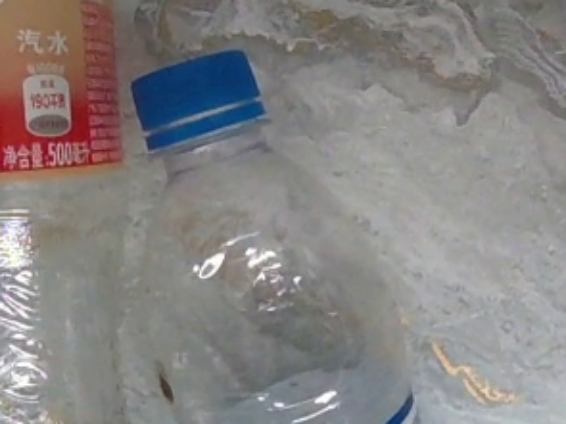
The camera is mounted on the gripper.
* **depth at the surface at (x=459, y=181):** 8.9 inches
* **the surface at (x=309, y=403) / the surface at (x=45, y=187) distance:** 3.0 inches
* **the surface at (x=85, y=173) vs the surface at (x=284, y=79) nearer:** The surface at (x=85, y=173)
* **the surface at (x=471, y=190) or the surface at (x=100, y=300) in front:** The surface at (x=100, y=300)
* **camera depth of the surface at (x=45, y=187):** 6.6 inches
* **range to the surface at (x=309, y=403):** 7.0 inches
